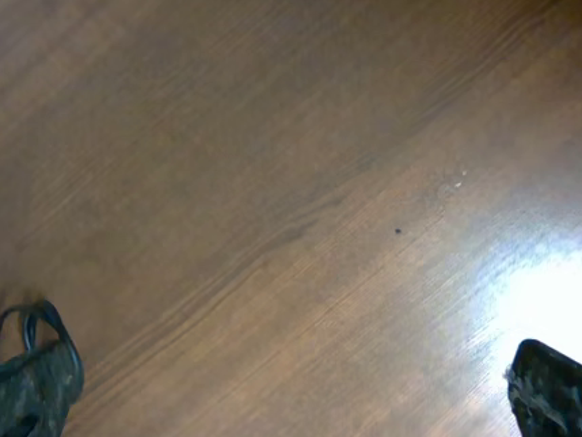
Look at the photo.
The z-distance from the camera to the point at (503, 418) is 42.0 centimeters.
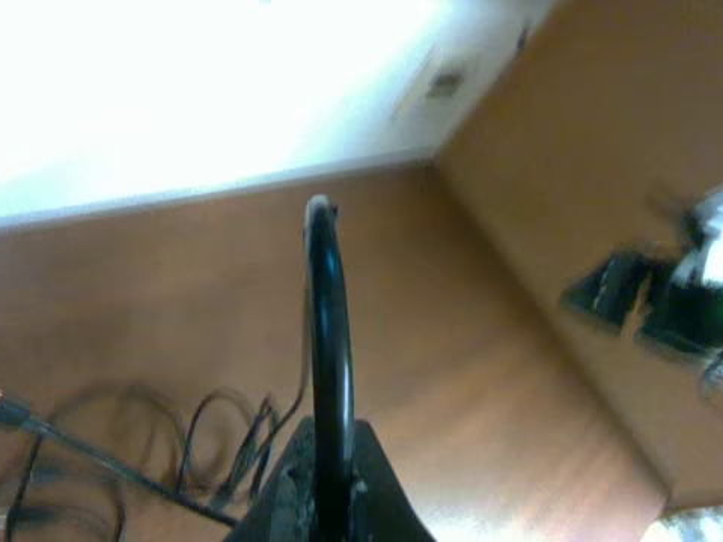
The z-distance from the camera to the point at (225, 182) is 75.9 centimeters.
